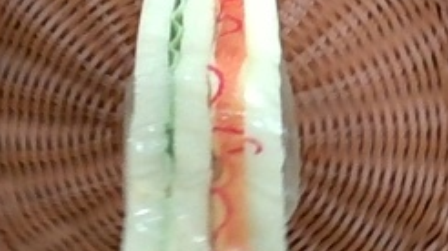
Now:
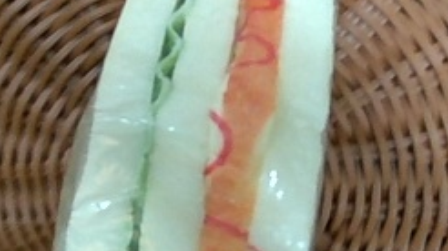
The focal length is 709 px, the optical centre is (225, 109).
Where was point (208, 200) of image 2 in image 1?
[214, 118]
